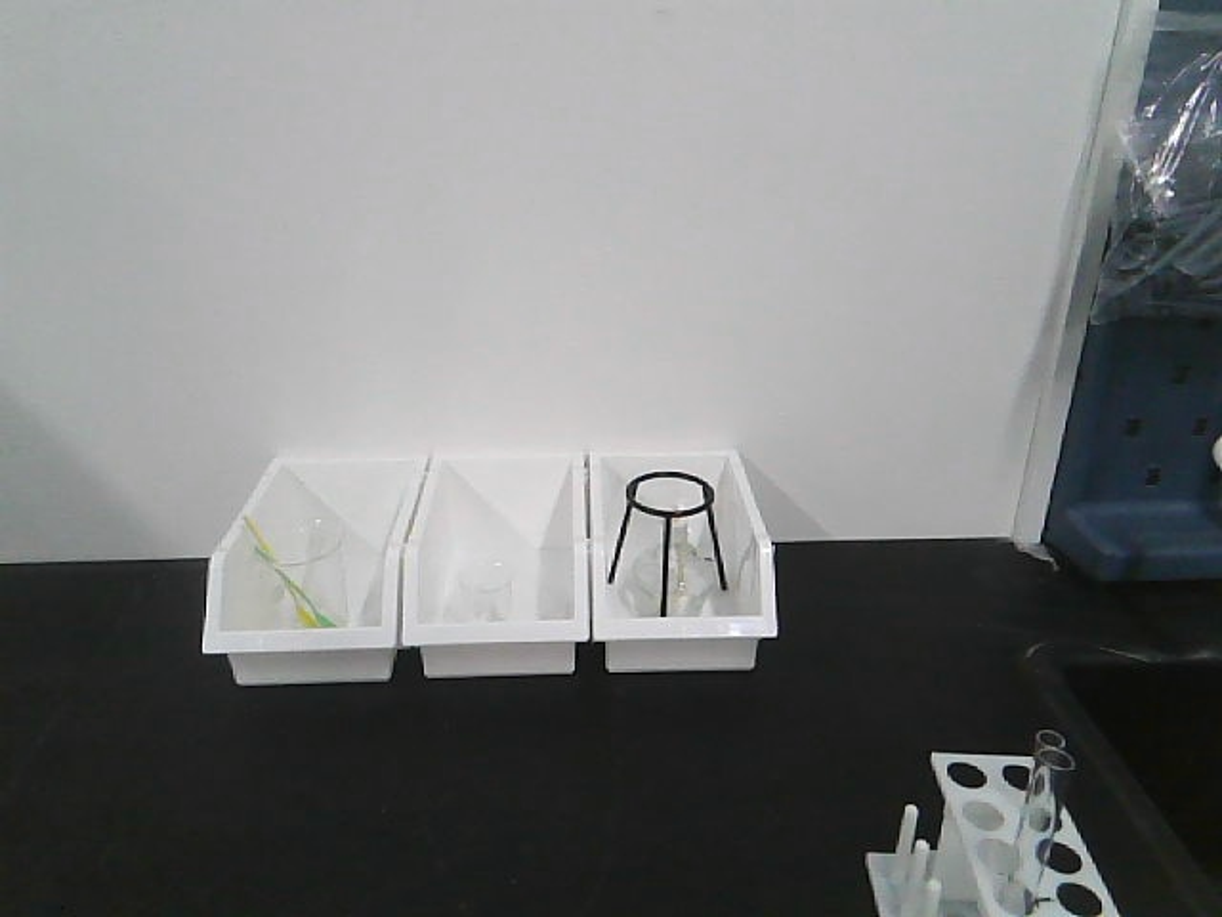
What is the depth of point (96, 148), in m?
0.822
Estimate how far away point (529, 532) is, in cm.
98.5
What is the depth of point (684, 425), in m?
0.954
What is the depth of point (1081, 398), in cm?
92.9
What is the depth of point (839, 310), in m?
0.908
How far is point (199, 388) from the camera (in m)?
0.925
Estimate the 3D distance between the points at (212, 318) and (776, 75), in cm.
56.7
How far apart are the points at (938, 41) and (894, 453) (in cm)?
39.2
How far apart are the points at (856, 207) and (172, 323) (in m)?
0.655
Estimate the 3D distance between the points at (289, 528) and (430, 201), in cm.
35.6
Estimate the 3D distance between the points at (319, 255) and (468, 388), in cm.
18.5
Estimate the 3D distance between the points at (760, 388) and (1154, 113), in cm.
41.2
